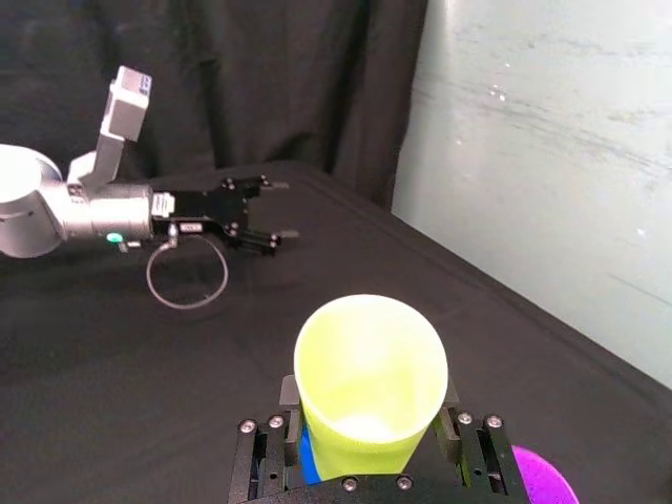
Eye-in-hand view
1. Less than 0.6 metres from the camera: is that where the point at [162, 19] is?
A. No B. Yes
A.
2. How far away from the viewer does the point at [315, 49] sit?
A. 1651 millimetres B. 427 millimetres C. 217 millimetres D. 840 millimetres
D.
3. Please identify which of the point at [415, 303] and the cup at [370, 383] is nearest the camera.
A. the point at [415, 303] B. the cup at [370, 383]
B.
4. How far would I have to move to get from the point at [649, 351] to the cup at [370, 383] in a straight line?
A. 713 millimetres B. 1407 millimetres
A.
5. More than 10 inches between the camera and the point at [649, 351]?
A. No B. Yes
B.
